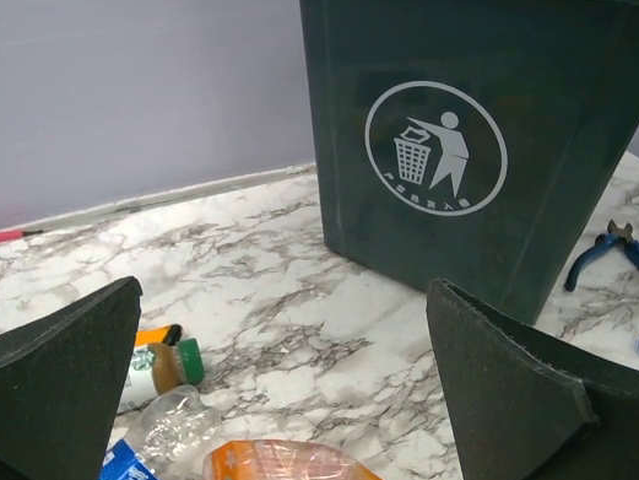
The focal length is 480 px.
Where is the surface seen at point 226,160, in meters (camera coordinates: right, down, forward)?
(-0.145, -0.124, 0.739)

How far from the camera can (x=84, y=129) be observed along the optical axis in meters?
0.632

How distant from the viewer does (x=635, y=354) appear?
1.614 ft

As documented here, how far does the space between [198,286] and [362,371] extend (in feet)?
0.724

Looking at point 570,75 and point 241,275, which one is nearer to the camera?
point 570,75

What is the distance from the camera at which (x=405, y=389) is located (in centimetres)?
46.3

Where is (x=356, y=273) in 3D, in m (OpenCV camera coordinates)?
(0.044, 0.040, 0.583)

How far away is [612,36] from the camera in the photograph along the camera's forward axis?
296 millimetres

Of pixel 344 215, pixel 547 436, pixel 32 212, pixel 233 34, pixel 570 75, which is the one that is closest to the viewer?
pixel 547 436

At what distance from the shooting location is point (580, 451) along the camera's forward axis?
6.9cm

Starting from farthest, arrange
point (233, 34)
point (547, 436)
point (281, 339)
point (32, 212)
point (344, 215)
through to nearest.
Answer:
point (32, 212)
point (233, 34)
point (344, 215)
point (281, 339)
point (547, 436)

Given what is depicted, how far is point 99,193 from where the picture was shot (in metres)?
0.696

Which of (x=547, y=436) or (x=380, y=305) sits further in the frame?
(x=380, y=305)

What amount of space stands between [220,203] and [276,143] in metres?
0.137

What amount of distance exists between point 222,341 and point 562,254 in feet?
1.109

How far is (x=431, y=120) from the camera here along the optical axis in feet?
1.321

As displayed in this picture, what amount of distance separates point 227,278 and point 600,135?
40.9cm

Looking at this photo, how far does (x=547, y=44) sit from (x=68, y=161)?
601 mm

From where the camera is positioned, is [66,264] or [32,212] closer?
[66,264]

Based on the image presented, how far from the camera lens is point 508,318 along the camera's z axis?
0.111 metres

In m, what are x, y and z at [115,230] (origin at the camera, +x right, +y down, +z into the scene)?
(-0.281, -0.014, 0.653)

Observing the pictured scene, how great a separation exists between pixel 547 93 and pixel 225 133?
483 millimetres

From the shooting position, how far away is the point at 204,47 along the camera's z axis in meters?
0.625
